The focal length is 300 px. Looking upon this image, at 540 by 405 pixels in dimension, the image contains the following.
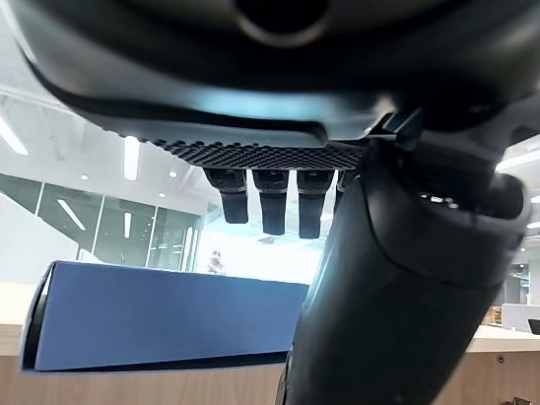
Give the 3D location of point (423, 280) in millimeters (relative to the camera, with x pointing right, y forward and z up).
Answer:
(30, 56, -15)

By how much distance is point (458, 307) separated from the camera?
0.057 meters

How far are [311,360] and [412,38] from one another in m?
0.072

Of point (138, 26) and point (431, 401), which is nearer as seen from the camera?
point (138, 26)

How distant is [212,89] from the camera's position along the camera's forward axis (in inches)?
2.05

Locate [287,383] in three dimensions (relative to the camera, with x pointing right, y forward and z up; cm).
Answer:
(0.5, 8.7, -5.5)

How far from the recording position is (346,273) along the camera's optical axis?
0.211 ft

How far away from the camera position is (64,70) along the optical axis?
0.053 metres

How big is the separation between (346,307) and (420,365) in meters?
0.021

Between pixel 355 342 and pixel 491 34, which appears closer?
pixel 491 34

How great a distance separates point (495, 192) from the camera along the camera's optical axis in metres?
0.056

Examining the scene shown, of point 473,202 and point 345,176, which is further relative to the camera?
point 345,176

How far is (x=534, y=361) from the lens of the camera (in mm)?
425

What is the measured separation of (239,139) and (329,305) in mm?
44

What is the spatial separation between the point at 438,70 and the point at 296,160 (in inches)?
2.01

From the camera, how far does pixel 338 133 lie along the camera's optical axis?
62mm

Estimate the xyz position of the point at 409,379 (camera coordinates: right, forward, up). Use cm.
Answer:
(3.2, 6.5, -4.1)

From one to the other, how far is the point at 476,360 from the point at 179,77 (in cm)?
64.9

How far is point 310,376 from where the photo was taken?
0.075m

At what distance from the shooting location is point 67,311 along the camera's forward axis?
5.73 inches

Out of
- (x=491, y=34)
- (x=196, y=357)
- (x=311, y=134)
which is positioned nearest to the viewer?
(x=491, y=34)

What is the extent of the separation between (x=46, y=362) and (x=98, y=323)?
22 mm

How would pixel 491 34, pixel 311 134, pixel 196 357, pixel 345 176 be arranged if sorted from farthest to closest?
pixel 196 357, pixel 345 176, pixel 311 134, pixel 491 34
